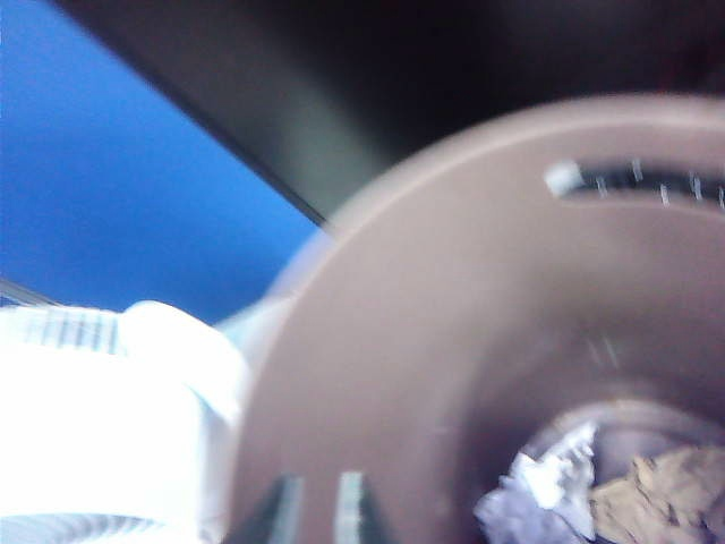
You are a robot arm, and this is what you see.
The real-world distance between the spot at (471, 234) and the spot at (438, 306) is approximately 4.3 cm.
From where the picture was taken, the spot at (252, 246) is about 54.9 cm away.
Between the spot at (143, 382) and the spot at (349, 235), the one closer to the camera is the spot at (349, 235).
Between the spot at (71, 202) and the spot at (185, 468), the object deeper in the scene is the spot at (71, 202).
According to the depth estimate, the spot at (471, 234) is 19.2 cm from the camera.
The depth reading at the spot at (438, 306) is 22.2 cm.
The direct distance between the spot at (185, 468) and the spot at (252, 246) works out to 24.8 cm.
